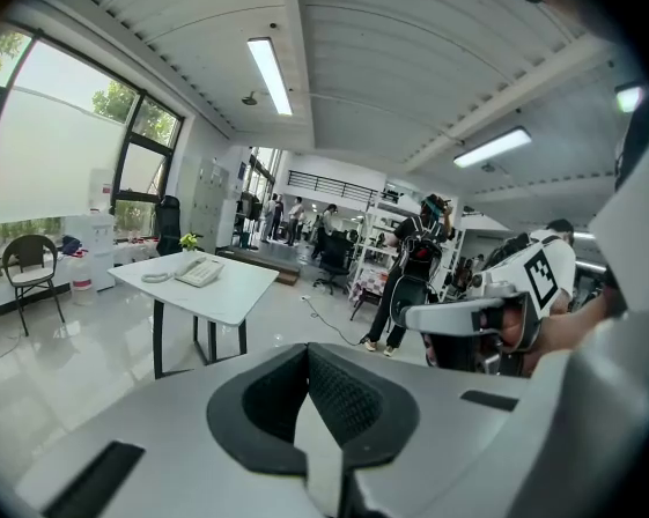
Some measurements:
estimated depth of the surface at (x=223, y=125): 8.9 feet
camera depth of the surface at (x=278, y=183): 15.7 feet
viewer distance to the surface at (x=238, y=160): 12.7 feet
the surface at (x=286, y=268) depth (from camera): 11.5 feet
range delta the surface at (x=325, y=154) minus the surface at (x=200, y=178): 3.5 feet
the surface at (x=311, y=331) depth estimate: 6.2 feet
